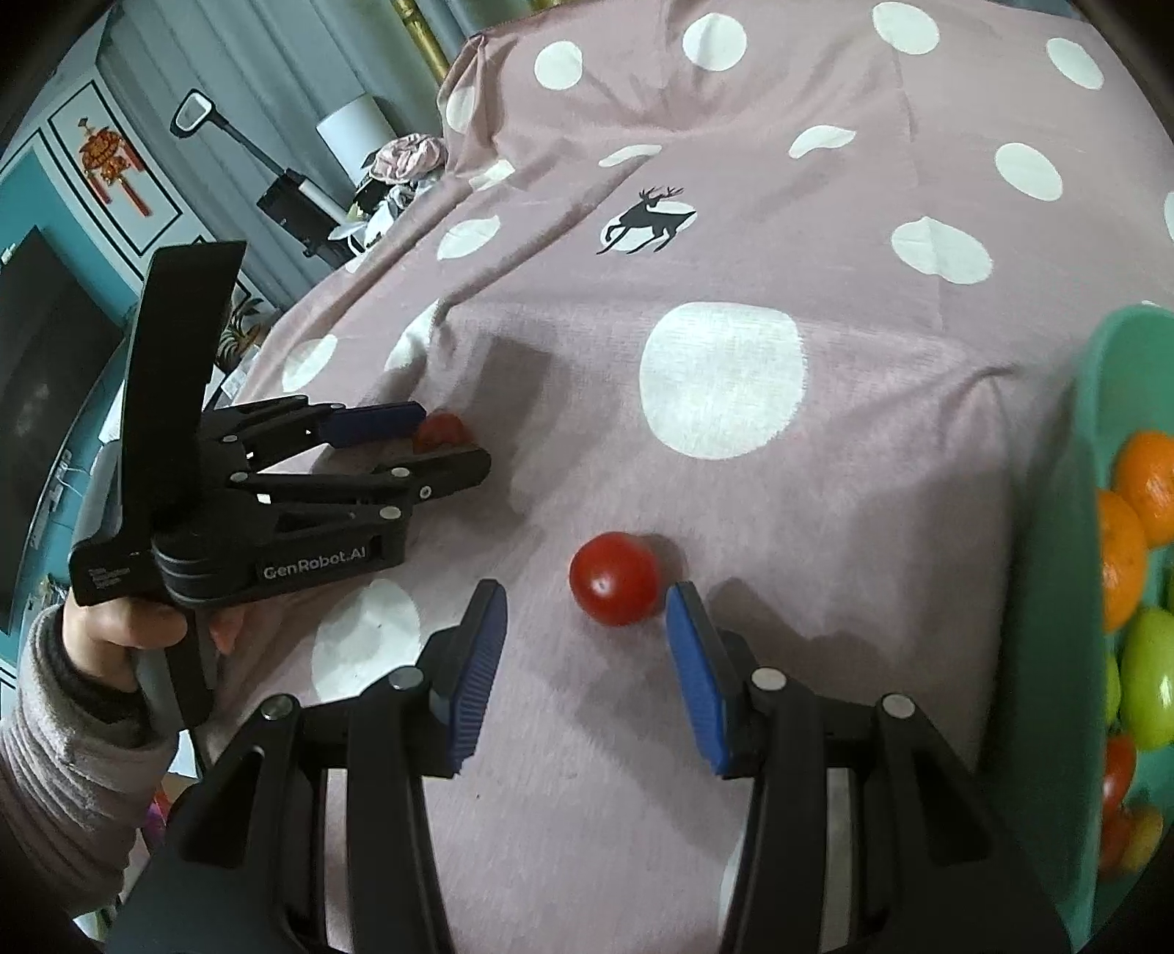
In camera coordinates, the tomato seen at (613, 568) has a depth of 13.2 cm.
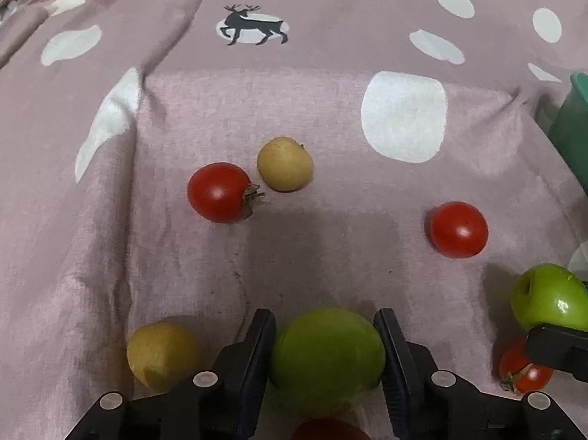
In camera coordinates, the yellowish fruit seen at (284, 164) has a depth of 14.9 cm.
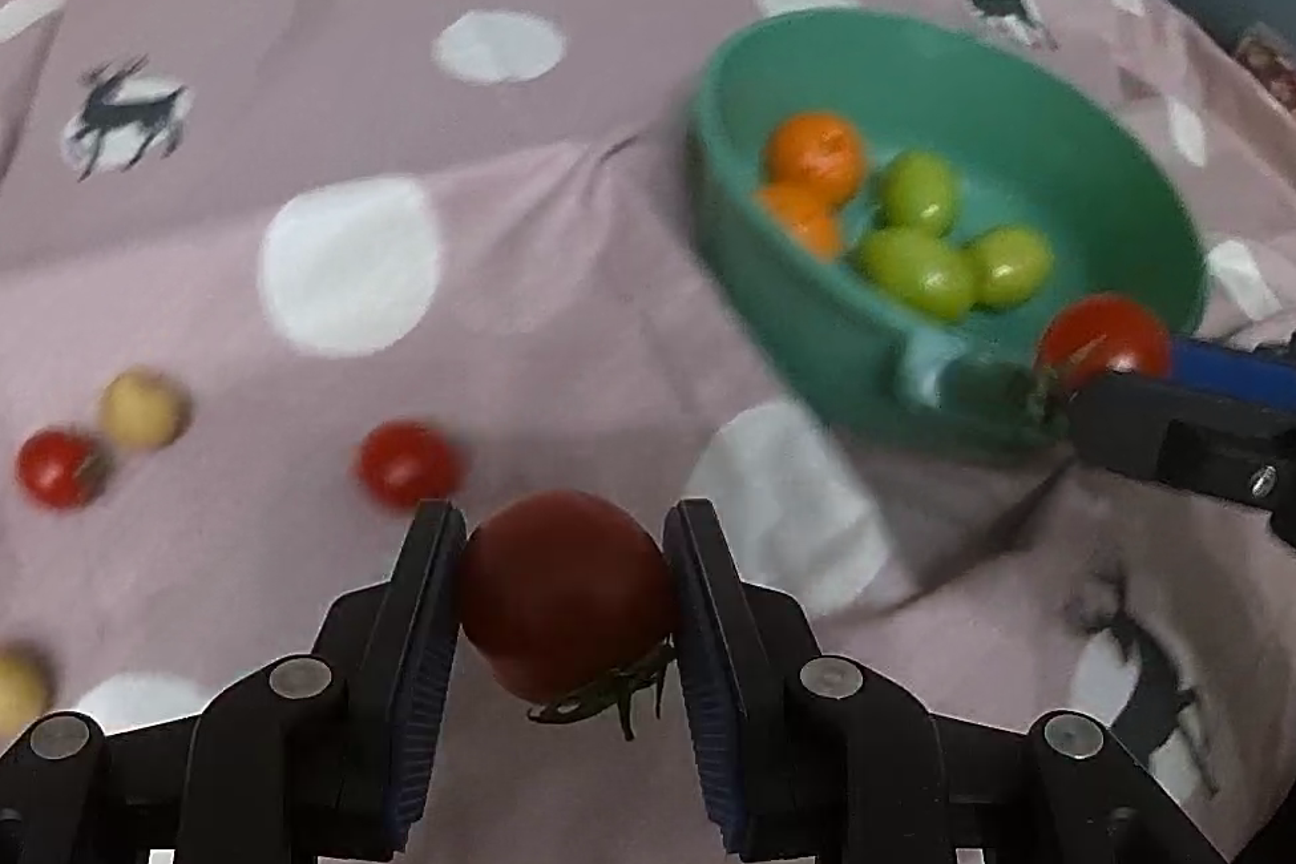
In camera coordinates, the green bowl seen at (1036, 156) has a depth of 33.0 cm.
